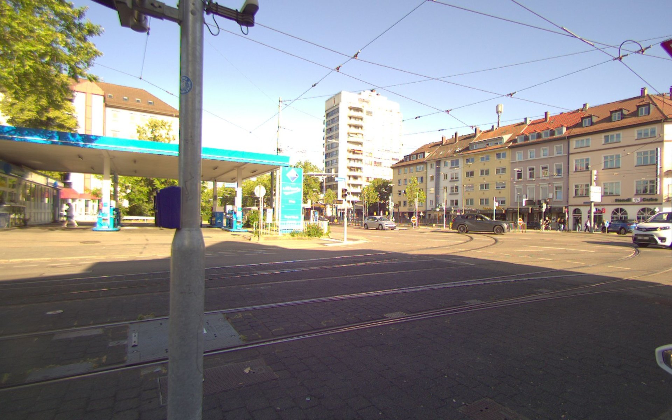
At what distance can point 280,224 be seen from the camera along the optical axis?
19.6 meters

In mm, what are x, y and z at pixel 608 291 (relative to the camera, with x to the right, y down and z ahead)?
(4960, 1402, 6342)

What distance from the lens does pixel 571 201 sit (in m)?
54.1

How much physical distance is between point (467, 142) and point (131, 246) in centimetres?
6921

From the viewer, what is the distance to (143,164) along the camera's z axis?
26.8 m

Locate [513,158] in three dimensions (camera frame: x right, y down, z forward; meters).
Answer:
(31.70, -9.53, 62.57)

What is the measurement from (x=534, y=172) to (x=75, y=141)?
207 feet

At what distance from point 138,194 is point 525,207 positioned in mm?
59665

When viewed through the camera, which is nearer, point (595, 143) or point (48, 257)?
point (48, 257)

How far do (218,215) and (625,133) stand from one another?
54955 mm

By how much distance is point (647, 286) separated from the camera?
22.6 feet

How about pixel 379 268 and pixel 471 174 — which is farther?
pixel 471 174

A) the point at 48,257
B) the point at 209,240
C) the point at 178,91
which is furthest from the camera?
the point at 209,240

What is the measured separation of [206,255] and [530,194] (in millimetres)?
61956

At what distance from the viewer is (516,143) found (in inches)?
2432

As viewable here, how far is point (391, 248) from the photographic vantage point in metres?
13.6

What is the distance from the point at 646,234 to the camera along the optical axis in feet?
56.8

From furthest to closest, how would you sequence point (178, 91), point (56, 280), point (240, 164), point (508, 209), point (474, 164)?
point (474, 164)
point (508, 209)
point (240, 164)
point (56, 280)
point (178, 91)

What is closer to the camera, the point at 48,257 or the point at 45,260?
the point at 45,260

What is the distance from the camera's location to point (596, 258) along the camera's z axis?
37.0 feet

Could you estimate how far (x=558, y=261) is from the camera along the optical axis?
1038cm

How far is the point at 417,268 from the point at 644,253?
1049cm

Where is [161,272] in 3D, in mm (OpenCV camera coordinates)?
(-3933, 1272, 7655)
